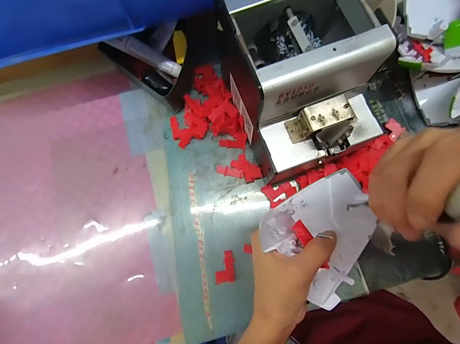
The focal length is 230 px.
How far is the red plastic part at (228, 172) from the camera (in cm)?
32.1
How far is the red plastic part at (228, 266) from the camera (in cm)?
29.0
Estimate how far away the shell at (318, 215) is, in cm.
21.5
